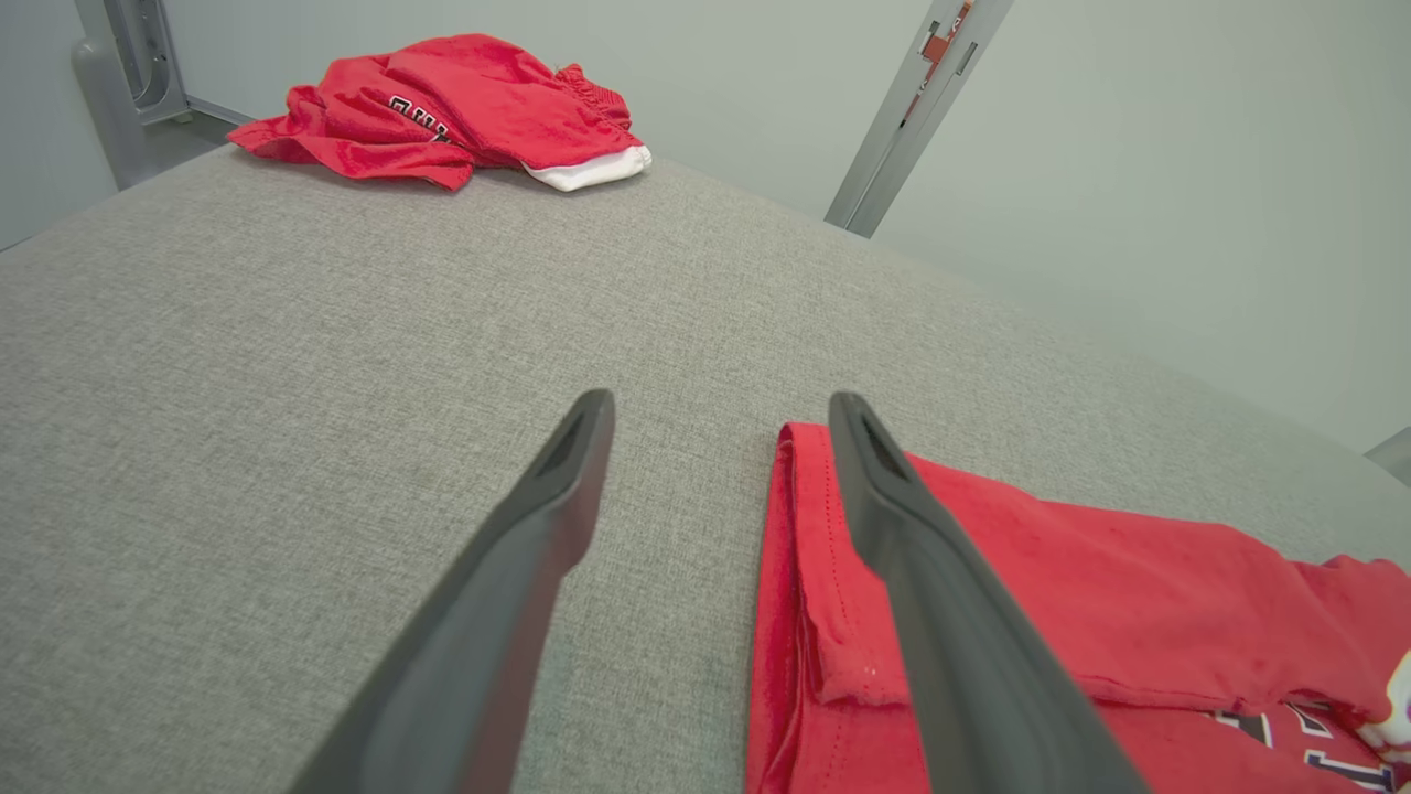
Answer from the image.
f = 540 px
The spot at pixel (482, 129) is 22 millimetres above the table.
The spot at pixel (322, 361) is 0 millimetres above the table.
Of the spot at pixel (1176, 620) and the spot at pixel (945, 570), the spot at pixel (945, 570) is higher.
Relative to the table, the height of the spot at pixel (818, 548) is 18 millimetres.
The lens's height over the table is 171 millimetres.
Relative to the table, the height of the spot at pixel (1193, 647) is 16 millimetres.
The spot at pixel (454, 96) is 28 millimetres above the table.
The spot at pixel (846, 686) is 26 millimetres above the table.
